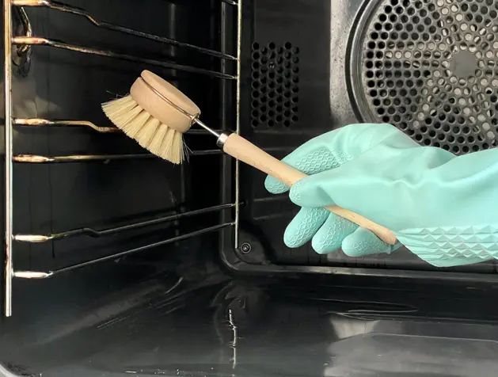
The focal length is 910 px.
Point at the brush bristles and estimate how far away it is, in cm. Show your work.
Location: (146, 129)
Edges: (106, 102), (184, 157)
Span in pixels = √((184 − 106)² + (157 − 102)²) = 95 px
Physical span ≈ 6.8 cm
Depth = focal length × physical span / span in pixels = 910 × 6.8 / 95 = 65.1 cm
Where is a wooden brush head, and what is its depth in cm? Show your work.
Location: (162, 104)
Edges: (135, 81), (191, 123)
Span in pixels = √((191 − 135)² + (123 − 81)²) = 70 px
Physical span ≈ 4.9 cm
Depth = focal length × physical span / span in pixels = 910 × 4.9 / 70 = 63.7 cm
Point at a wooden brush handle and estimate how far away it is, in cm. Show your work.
Location: (291, 178)
Edges: (226, 140), (396, 240)
Span in pixels = √((396 − 226)² + (240 − 140)²) = 197 px
Physical span ≈ 13.5 cm
Depth = focal length × physical span / span in pixels = 910 × 13.5 / 197 = 62.4 cm
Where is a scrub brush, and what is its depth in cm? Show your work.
Location: (178, 116)
Edges: (104, 104), (394, 237)
Span in pixels = √((394 − 104)² + (237 − 104)²) = 319 px
Physical span ≈ 22.4 cm
Depth = focal length × physical span / span in pixels = 910 × 22.4 / 319 = 63.9 cm
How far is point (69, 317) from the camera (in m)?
0.618
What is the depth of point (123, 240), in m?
0.675
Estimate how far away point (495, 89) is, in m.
0.733
